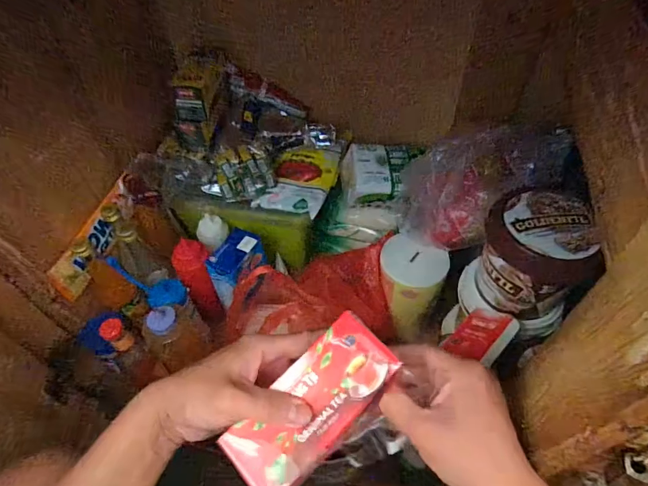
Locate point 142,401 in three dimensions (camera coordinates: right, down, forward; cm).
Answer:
(-14.4, 12.6, 31.4)

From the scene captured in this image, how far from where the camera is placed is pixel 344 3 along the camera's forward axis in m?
0.702

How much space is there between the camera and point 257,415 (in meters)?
0.296

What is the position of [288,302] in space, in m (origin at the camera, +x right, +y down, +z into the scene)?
(-0.048, 0.081, 0.541)

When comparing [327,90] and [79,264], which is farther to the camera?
[327,90]

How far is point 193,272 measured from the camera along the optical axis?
2.247 feet

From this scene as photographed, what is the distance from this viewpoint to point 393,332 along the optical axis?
2.201ft

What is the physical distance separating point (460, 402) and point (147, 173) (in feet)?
2.067

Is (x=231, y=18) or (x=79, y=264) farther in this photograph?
(x=231, y=18)

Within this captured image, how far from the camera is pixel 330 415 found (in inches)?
11.84

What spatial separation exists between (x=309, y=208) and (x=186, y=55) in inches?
13.39

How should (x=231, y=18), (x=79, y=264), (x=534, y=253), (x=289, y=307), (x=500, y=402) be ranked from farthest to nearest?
(x=231, y=18) → (x=79, y=264) → (x=289, y=307) → (x=534, y=253) → (x=500, y=402)

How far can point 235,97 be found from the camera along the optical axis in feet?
2.458

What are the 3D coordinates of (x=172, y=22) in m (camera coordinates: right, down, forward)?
(-0.252, -0.368, 0.660)

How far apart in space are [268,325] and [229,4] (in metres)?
0.551

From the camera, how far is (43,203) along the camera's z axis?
56.6 cm

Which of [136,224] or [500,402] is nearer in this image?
[500,402]

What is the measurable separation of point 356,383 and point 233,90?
62.2 cm

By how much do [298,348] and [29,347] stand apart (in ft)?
1.431

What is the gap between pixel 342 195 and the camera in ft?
2.597

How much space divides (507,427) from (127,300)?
63.5cm

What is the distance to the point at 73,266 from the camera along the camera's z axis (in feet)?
2.025

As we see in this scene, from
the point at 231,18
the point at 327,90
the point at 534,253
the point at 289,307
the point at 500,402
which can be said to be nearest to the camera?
the point at 500,402
